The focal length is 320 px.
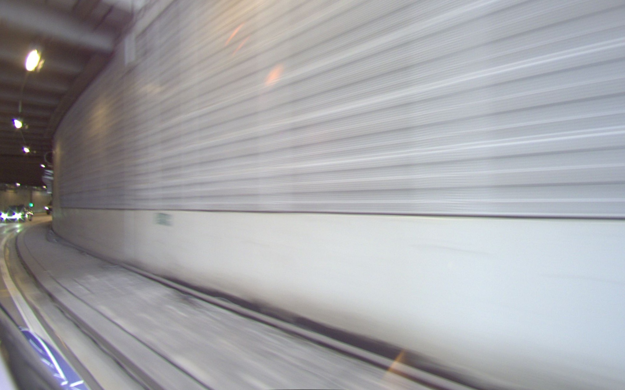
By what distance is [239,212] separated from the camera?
425cm

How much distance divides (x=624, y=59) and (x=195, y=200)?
4888 millimetres

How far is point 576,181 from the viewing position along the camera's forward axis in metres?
2.03

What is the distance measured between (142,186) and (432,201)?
5.87 m

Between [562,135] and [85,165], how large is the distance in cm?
1157

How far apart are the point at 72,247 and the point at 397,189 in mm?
12013

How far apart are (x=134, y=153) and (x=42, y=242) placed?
961 centimetres

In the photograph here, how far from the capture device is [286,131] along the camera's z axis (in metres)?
3.69

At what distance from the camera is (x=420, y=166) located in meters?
2.65

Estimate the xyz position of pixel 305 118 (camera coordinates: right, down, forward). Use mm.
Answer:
(-21, -779, 3462)

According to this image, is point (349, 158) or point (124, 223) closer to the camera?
point (349, 158)

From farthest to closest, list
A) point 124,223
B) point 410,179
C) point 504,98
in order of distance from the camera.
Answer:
point 124,223
point 410,179
point 504,98

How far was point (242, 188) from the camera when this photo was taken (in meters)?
4.25

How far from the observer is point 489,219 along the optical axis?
7.56 feet

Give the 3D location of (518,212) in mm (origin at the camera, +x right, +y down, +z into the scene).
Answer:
(1427, 120, 2205)

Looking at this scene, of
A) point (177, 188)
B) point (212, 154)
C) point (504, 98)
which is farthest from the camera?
point (177, 188)

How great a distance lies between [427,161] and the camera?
8.57ft

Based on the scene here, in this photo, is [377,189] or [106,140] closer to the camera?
[377,189]

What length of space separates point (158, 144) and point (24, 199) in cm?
6638

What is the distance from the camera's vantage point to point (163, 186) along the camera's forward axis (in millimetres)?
5837

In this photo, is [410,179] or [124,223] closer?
[410,179]

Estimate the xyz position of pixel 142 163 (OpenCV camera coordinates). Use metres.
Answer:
(-3.34, -0.60, 6.55)

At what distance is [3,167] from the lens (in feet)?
97.5
